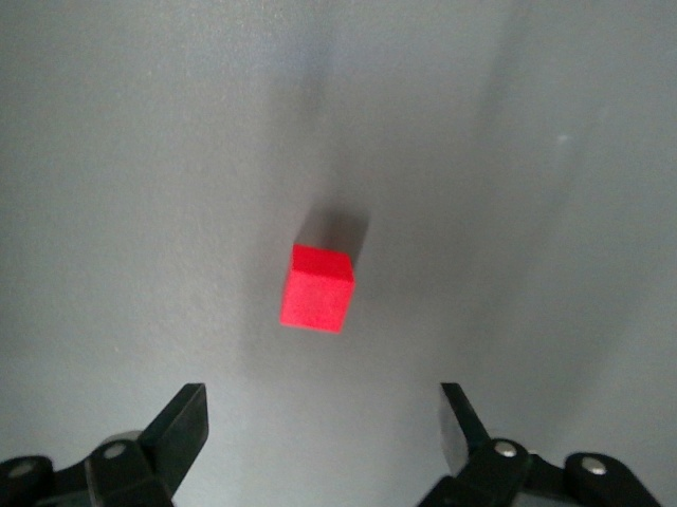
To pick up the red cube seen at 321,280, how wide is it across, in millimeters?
36 millimeters.
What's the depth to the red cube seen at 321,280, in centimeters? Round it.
22 centimeters.
